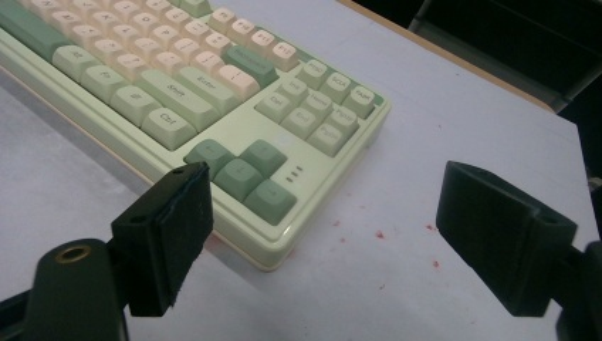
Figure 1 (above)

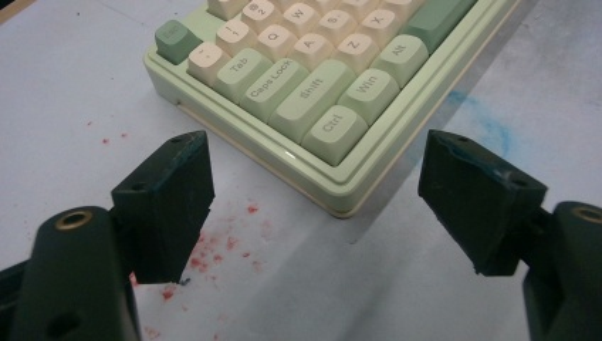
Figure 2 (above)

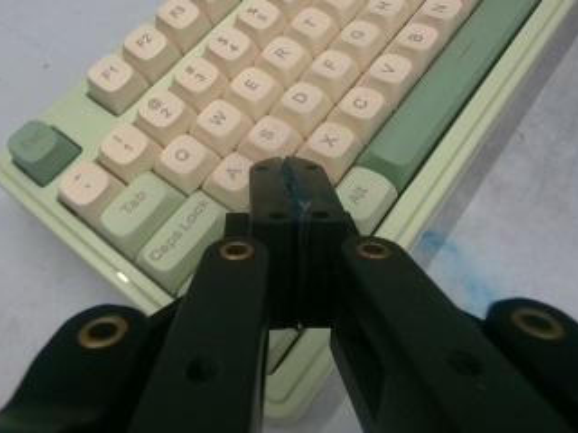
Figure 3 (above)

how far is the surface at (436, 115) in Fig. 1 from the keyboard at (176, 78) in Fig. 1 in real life Around 237 millimeters.
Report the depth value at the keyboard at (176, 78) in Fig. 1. About 184 millimeters from the camera.
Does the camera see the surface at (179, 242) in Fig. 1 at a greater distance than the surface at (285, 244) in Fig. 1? no
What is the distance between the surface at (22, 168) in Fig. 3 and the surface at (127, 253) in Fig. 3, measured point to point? It comes to 56 millimeters.
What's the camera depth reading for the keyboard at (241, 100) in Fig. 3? 143 millimeters.
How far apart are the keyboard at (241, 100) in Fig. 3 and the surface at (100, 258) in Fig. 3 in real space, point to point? roughly 74 millimeters
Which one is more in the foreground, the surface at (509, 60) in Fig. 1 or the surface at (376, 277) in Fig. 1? Closer: the surface at (376, 277) in Fig. 1
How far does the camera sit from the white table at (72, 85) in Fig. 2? Around 220 millimeters.
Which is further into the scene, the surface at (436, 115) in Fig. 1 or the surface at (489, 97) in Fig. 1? My answer is the surface at (489, 97) in Fig. 1.
